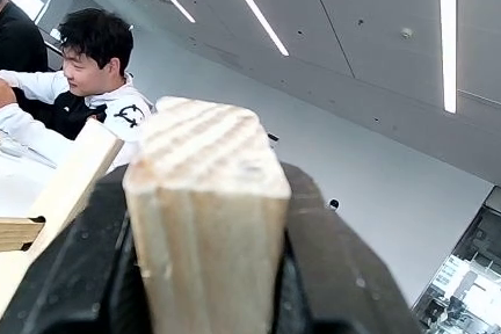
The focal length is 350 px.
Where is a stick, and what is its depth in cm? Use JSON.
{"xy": [208, 190], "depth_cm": 5.8}
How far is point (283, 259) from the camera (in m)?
0.061
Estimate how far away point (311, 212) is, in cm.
6.6
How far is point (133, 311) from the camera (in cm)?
6.1
